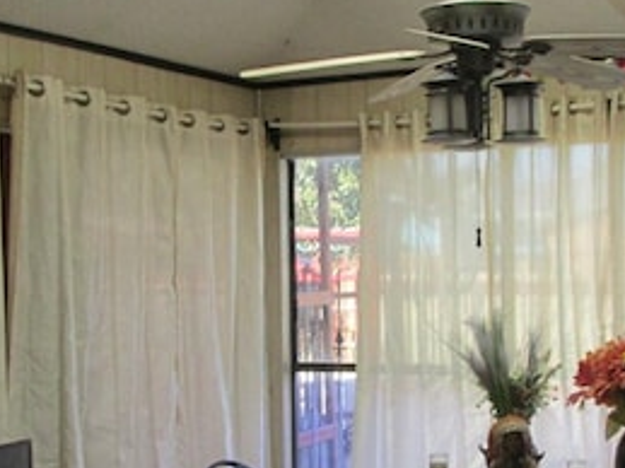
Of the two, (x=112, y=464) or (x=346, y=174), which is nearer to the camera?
(x=112, y=464)

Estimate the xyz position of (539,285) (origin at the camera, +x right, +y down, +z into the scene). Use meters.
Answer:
(0.95, 0.22, 4.78)

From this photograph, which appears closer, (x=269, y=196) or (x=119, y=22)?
(x=119, y=22)

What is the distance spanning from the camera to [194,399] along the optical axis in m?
4.80

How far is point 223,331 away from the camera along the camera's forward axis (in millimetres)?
4945

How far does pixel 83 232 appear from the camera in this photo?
4.23 meters

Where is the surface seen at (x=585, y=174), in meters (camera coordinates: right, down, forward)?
(1.13, -0.24, 4.73)

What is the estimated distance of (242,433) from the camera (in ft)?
16.6

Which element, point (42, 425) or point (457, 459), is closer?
point (42, 425)

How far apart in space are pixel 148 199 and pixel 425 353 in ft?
4.56

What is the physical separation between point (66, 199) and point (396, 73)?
172 cm

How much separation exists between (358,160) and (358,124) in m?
0.21

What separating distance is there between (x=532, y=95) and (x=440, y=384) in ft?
7.58

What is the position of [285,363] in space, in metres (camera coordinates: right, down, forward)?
(-0.13, 0.62, 5.44)

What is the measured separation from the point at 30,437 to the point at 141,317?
71cm

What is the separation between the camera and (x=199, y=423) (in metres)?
4.81

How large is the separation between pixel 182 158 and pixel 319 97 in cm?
89

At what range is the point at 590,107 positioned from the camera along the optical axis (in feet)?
15.5

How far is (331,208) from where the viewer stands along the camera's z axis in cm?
542

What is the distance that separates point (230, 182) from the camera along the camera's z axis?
504 cm

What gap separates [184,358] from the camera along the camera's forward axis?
476cm
